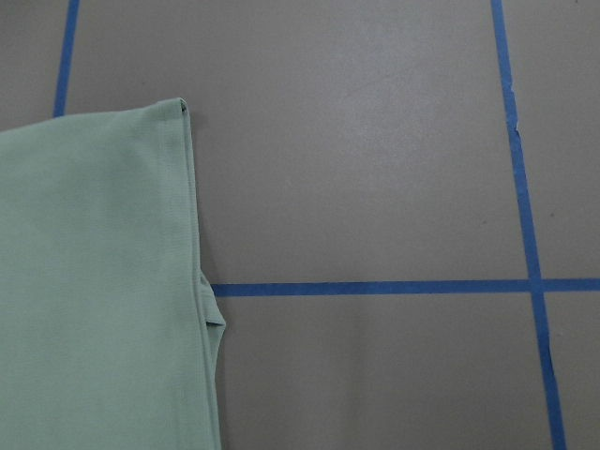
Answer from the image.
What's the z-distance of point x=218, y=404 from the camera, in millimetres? 321
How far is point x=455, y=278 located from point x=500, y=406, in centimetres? 9.7
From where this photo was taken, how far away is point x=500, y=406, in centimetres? 31.6
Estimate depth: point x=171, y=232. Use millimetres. 355
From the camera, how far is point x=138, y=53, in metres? 0.398
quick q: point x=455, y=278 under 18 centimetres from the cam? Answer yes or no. no
